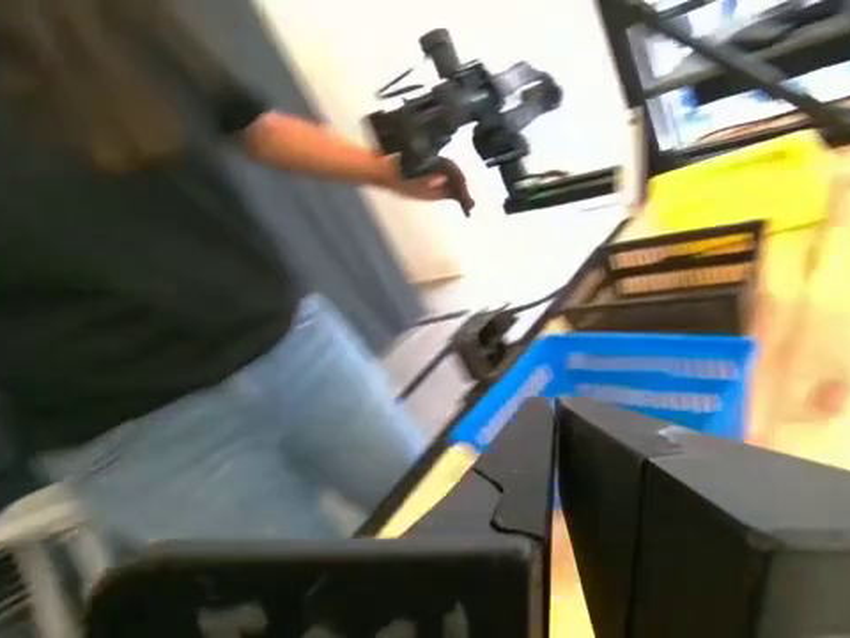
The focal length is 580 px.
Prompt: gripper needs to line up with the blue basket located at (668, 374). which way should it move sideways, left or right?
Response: right

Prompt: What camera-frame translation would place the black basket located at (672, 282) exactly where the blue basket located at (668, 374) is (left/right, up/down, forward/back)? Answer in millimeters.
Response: left by 46 mm, then down by 67 mm, then back by 148 mm

